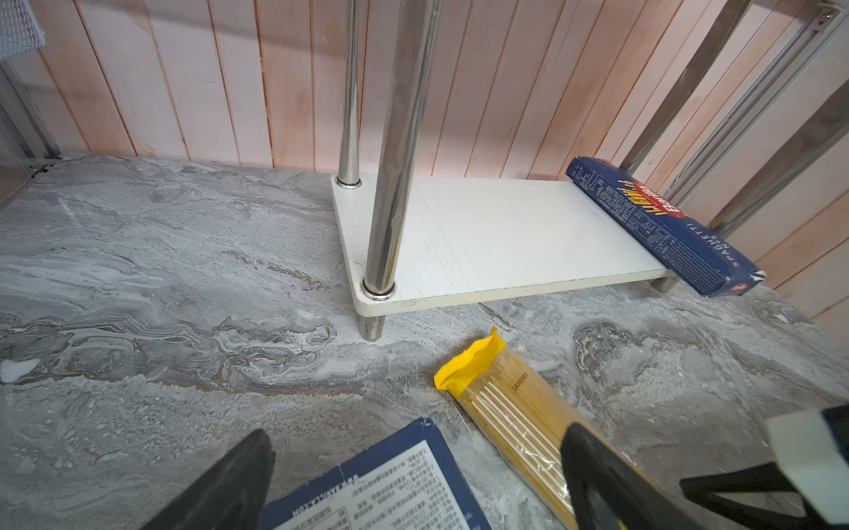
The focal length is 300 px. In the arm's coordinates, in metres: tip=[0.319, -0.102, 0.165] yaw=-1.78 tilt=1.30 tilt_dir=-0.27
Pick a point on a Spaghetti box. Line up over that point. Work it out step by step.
Spaghetti box: at (709, 263)
Where the gripper would land: (383, 508)
Error right in the image ≈ 0.356 m
Error up in the image ≈ 0.217 m
Image right, in the arm's axes = (cos(yaw), sin(yaw)) = (cos(-1.78), sin(-1.78)) = (-0.208, -0.978)
Image up, in the arm's axes = (-sin(yaw), cos(yaw)) = (0.978, -0.208)
Move = error right × image right + error up × image up = 0.356 × (-0.208, -0.978) + 0.217 × (0.978, -0.208) = (0.138, -0.393) m
Goal = tip + move = (0.319, -0.102) + (0.138, -0.393) = (0.457, -0.495) m
Distance to move = √(0.138² + (-0.393)²) = 0.417 m
Lined up to begin with (within 0.02 m)? 0.417 ≥ 0.02, so no
